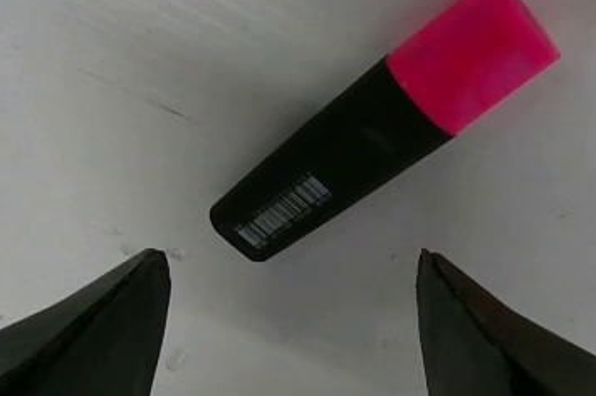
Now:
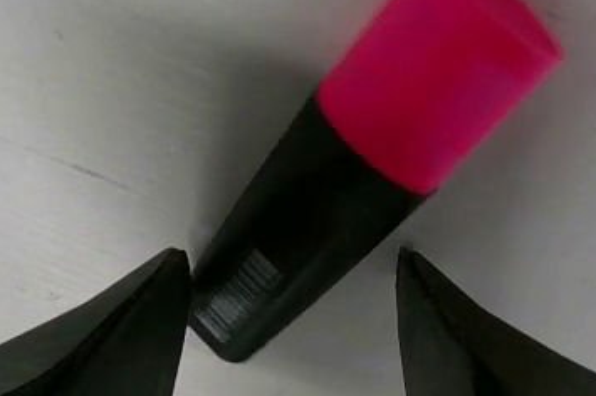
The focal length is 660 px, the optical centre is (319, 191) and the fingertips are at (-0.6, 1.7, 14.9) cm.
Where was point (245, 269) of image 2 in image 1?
[297, 191]
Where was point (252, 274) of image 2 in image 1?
[303, 194]
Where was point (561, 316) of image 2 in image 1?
[535, 246]
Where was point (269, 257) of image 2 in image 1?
[323, 182]
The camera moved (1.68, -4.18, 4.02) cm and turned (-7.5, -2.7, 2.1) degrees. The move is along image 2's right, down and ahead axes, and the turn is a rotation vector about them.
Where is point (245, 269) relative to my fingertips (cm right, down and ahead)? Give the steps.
In image 1: (297, 191)
Lens distortion: small
Corrected for the turn = (297, 191) rotated by (7.5, 2.7, -2.1) degrees = (327, 104)
Parallax in y = 104 - 269 = -165 px
Pixels from centre = 104 - 191 = -87 px
Depth = (focal length · move down - pixels from centre · move ahead) / parallax = (660 · (-4.18) - (-87) · 4.02) / (-165) = (-2758.8 - (-349.74)) / (-165) = -2409.06 / (-165) = 14.6 cm
Right of the camera = (x - centre x) · depth / focal length = (245 - 319) · 14.6 / 660 = -1.6 cm
Down from the camera = (y - centre y) · depth / focal length = (269 - 191) · 14.6 / 660 = 1.7 cm
Offset = (right, down, depth) - fingertips = (-1.6, 1.7, 14.6) - (-0.6, 1.7, 14.9) = (-1.0, 0.0, -0.3) cm
Would closing now pinch that exact spot? yes
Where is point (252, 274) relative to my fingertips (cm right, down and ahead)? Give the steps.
In image 1: (303, 194)
Lens distortion: small
Corrected for the turn = (303, 194) rotated by (7.5, 2.7, -2.1) degrees = (333, 107)
Parallax in y = 107 - 274 = -167 px
Pixels from centre = 107 - 191 = -84 px
Depth = (focal length · move down - pixels from centre · move ahead) / parallax = (660 · (-4.18) - (-84) · 4.02) / (-167) = (-2758.8 - (-337.68)) / (-167) = -2421.12 / (-167) = 14.5 cm
Right of the camera = (x - centre x) · depth / focal length = (252 - 319) · 14.5 / 660 = -1.5 cm
Down from the camera = (y - centre y) · depth / focal length = (274 - 191) · 14.5 / 660 = 1.8 cm
Offset = (right, down, depth) - fingertips = (-1.5, 1.8, 14.5) - (-0.6, 1.7, 14.9) = (-0.9, 0.1, -0.4) cm
Would closing now pinch that exact spot? yes
